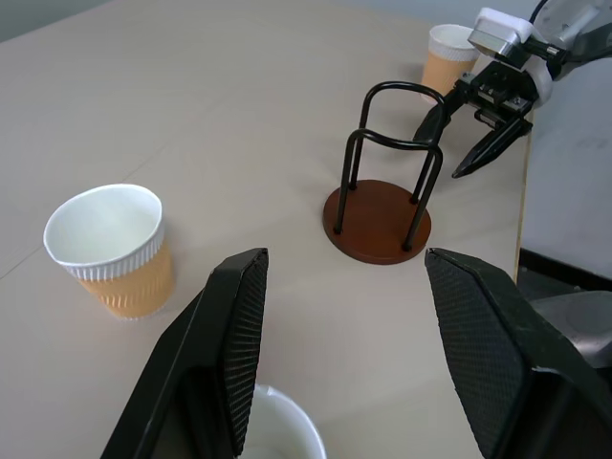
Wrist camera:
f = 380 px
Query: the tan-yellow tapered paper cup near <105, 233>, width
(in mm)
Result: I'd estimate 102mm.
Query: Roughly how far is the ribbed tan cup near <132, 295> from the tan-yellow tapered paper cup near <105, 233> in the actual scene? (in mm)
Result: About 53mm, straight-line.
